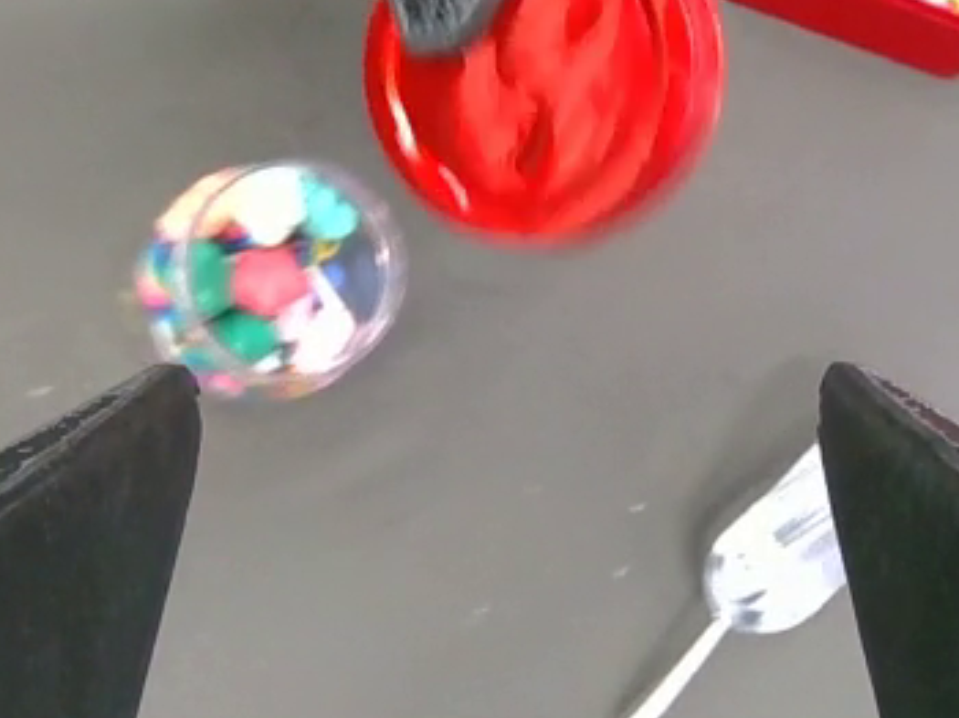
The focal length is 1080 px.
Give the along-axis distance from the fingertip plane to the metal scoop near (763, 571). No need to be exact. Approximately 11 centimetres.
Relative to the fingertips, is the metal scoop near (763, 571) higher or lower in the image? Lower.
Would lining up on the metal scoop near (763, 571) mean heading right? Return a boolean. True
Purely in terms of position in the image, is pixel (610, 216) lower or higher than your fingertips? Higher.
